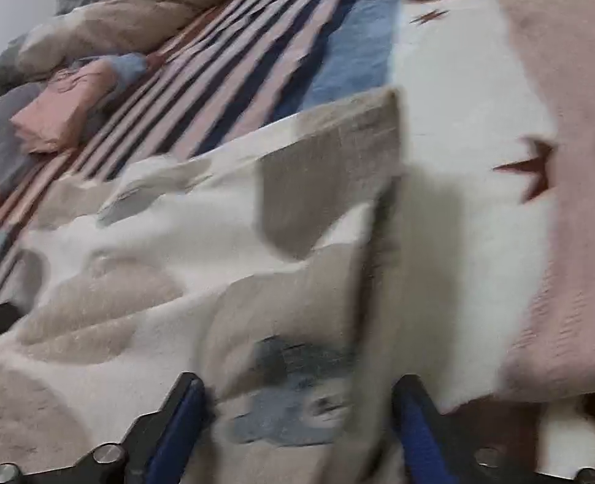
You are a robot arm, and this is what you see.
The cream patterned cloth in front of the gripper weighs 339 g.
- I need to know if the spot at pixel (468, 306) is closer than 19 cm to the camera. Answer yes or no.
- Yes.
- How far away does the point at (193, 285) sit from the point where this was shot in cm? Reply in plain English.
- The camera is 14.6 cm from the point at (193, 285).
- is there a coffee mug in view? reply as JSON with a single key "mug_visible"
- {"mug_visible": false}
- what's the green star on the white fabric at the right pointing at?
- No green star there, it's dark red.
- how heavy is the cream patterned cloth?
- It weighs 339 g.
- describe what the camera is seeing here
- A gripper's fingers are at the bottom edge in front of a cream cloth with beige and grey patches, with striped and star-patterned fabric behind it and a small folded pink cloth at the upper left.
